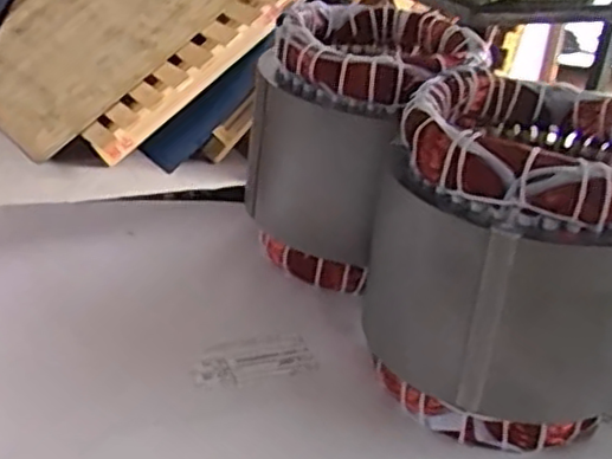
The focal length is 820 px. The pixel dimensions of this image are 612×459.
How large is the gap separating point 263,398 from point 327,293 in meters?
0.124

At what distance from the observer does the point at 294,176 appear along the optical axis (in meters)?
0.529

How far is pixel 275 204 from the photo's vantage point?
0.546 meters

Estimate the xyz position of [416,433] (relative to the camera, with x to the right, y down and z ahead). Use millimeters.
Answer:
(60, 110, 440)

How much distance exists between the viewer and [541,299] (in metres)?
0.401

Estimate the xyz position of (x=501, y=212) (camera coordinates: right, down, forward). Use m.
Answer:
(0.091, -0.008, 0.378)

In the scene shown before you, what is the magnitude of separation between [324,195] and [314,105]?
59 millimetres

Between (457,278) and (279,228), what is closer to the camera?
(457,278)

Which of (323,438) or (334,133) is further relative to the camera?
(334,133)

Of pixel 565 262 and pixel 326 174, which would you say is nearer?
pixel 565 262

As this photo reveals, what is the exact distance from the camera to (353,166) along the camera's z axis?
19.84 inches

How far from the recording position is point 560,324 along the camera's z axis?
0.415 meters

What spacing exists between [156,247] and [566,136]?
0.287 metres

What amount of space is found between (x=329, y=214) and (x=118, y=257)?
153mm

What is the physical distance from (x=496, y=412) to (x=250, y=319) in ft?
0.571

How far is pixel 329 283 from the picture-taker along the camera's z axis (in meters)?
0.562

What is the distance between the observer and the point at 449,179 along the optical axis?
1.281 ft

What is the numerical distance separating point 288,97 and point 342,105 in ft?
0.118

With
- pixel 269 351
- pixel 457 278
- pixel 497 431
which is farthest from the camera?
pixel 269 351

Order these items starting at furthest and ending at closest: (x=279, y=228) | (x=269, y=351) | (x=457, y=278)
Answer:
(x=279, y=228)
(x=269, y=351)
(x=457, y=278)

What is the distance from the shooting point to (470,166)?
0.377 m

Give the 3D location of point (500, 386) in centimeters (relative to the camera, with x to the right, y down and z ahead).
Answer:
(9.6, 7.7, 39.9)

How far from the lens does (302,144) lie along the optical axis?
0.515m
